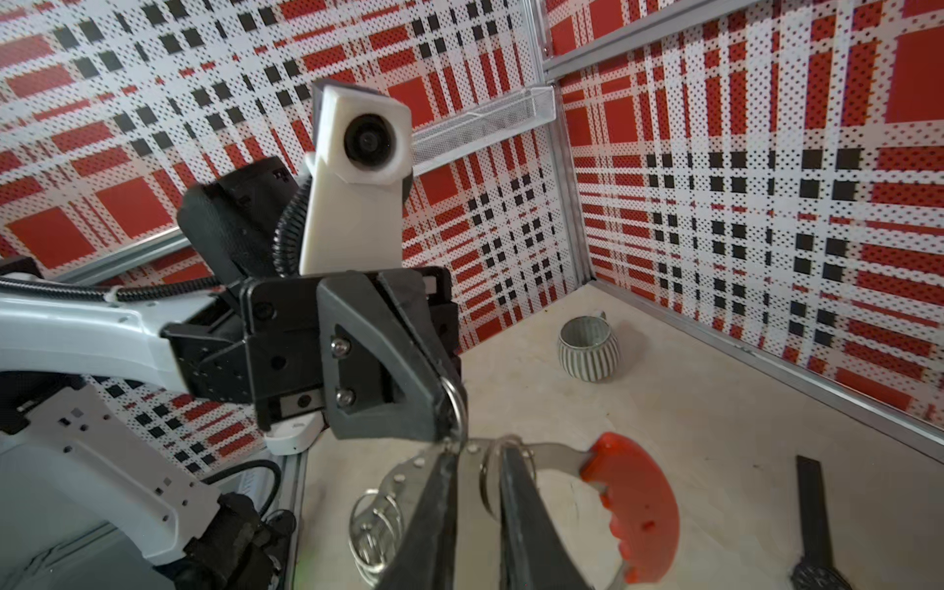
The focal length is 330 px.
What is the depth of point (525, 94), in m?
0.65
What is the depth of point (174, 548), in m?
0.35
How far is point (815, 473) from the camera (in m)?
0.36
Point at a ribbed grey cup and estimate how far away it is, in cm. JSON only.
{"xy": [591, 330], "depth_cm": 59.0}
